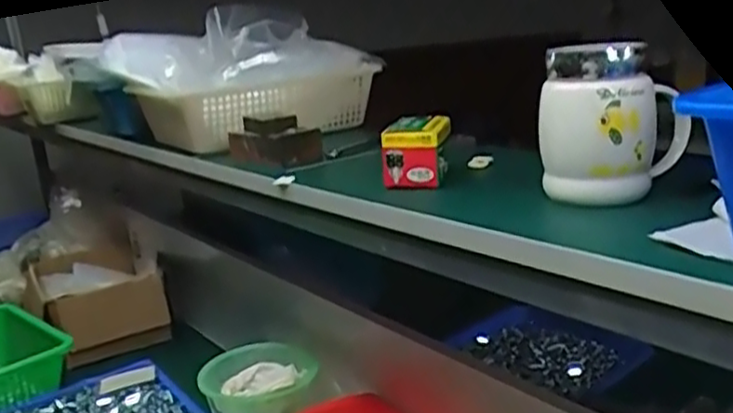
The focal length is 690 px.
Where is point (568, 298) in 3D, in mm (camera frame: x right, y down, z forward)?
(135, 61, 461)

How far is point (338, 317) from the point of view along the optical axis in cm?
102.7

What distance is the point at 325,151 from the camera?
32.18 inches

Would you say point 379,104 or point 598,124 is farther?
point 379,104

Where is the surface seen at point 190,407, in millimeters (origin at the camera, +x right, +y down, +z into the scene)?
(-276, 315, 1079)

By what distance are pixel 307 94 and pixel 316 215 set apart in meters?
0.308

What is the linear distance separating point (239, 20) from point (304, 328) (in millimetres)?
495

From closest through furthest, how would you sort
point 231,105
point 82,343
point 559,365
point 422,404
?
point 231,105 → point 422,404 → point 559,365 → point 82,343

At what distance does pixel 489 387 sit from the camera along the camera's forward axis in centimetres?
105.0

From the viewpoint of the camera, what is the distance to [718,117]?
36.4cm

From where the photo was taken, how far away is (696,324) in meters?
0.387

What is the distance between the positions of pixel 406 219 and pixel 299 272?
874 millimetres

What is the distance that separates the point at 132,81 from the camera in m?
1.011

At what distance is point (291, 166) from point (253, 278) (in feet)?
1.676

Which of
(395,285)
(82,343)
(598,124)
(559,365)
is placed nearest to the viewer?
(598,124)

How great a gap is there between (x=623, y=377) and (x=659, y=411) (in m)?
0.184

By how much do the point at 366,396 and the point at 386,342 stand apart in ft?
0.317

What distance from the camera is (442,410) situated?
1049mm

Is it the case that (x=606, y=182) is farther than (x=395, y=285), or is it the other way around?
(x=395, y=285)

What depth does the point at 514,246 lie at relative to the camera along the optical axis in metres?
0.488

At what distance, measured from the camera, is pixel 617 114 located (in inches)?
20.23

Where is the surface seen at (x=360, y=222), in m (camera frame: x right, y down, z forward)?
(-0.006, 0.015, 0.629)

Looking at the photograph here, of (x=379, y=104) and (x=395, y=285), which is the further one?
(x=395, y=285)
